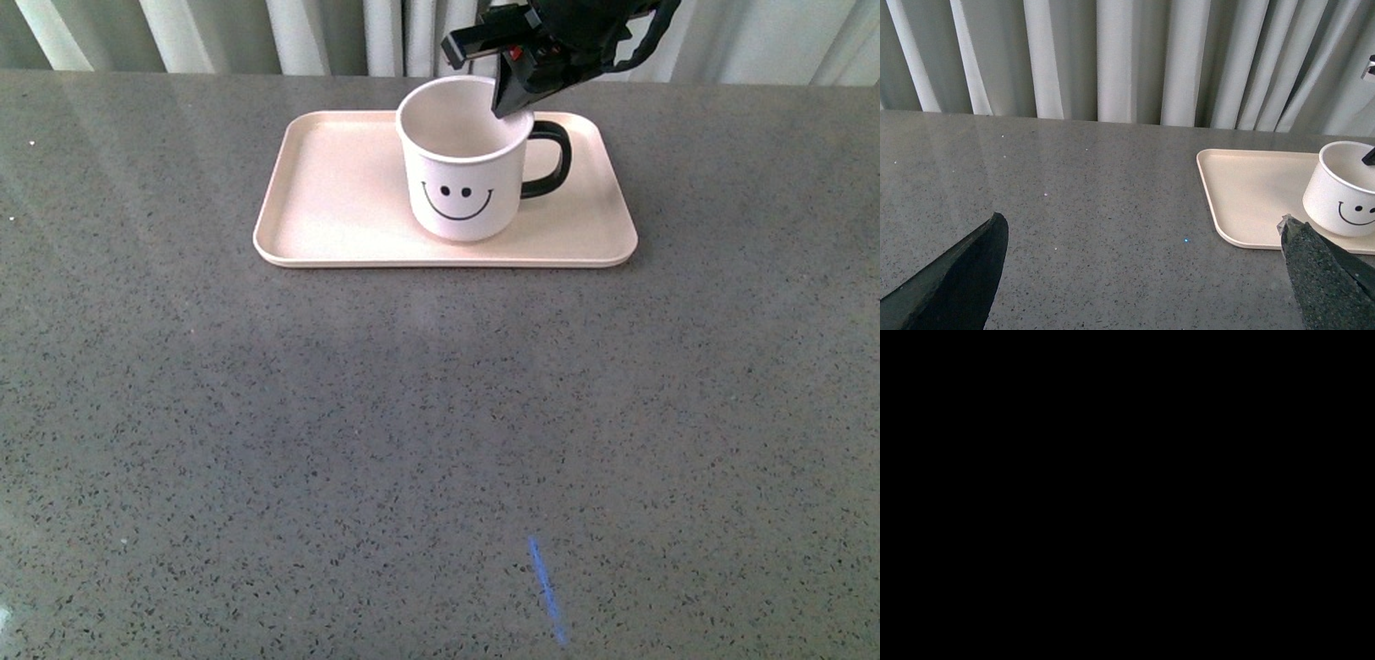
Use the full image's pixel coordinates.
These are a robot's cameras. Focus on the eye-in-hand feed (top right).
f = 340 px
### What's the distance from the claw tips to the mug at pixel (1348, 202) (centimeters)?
I estimate 38.1 centimeters.

